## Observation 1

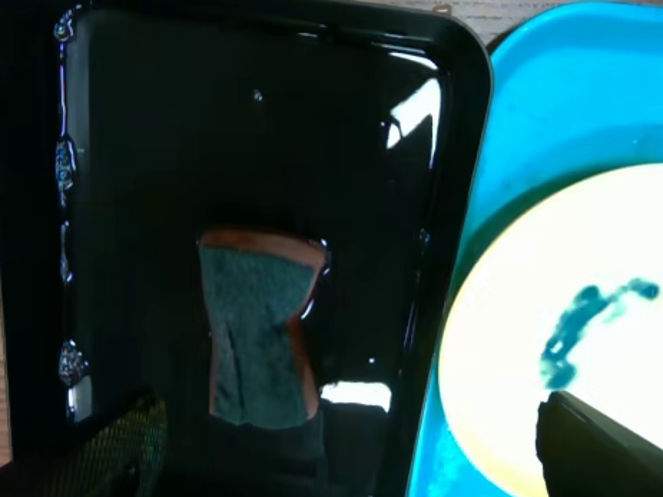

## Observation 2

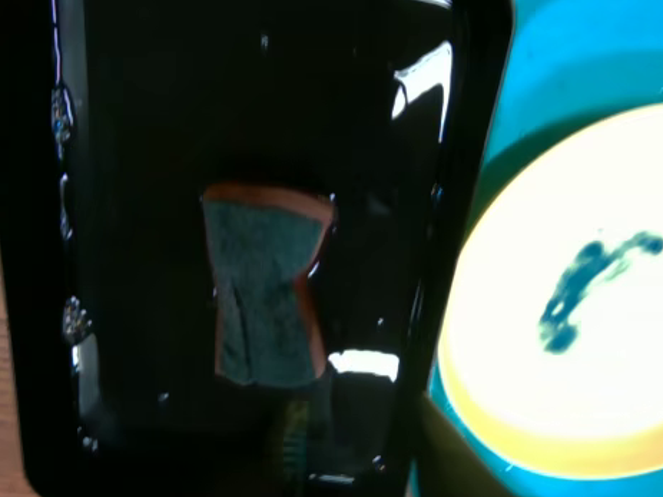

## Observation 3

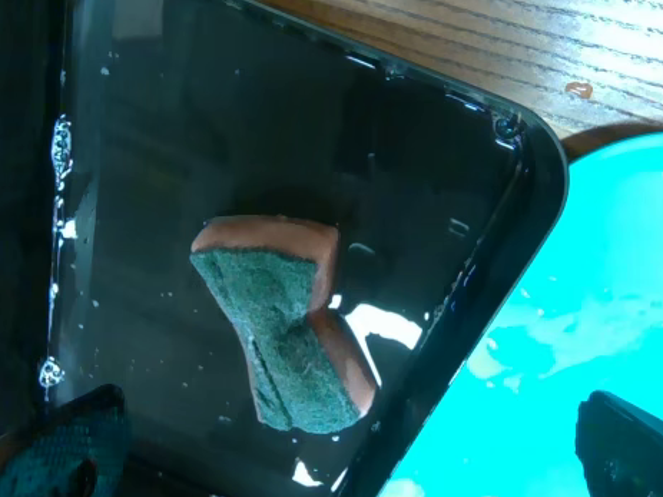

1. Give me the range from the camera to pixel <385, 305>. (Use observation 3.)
19 centimeters
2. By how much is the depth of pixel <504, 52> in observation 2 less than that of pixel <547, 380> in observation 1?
7 centimeters
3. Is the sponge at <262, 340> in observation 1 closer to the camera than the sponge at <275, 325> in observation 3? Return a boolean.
false
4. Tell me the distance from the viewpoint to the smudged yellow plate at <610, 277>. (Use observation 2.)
22 centimeters
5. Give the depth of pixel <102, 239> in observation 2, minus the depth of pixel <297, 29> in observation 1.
3 centimeters
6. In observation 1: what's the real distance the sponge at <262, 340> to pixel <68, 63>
15 centimeters
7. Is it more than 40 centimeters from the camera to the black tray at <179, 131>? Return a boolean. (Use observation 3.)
false
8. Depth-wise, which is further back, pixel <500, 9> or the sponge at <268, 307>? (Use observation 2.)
the sponge at <268, 307>
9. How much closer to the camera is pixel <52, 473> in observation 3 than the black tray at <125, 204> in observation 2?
15 centimeters
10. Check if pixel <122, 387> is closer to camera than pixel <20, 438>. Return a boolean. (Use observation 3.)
false
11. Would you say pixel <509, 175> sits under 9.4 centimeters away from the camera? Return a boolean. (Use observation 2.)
false
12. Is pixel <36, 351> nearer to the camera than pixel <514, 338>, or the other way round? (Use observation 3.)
pixel <514, 338>
